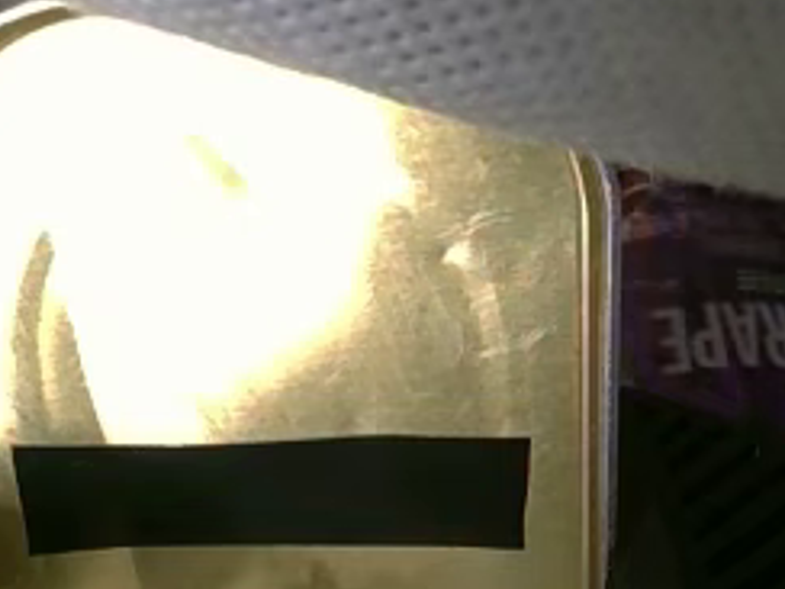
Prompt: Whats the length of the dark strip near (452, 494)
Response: Roughly 3.9 cm.

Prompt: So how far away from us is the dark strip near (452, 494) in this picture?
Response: I'd say 9.8 cm.

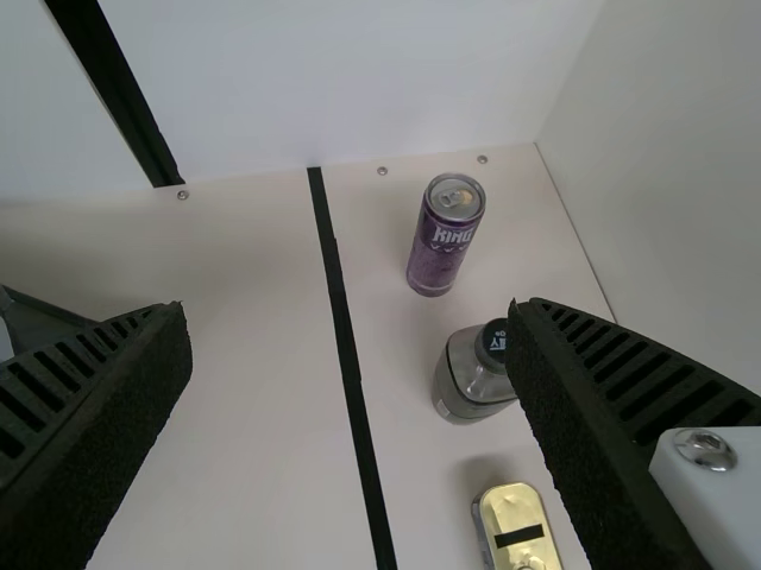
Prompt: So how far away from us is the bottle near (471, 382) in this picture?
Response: I'd say 36.4 cm.

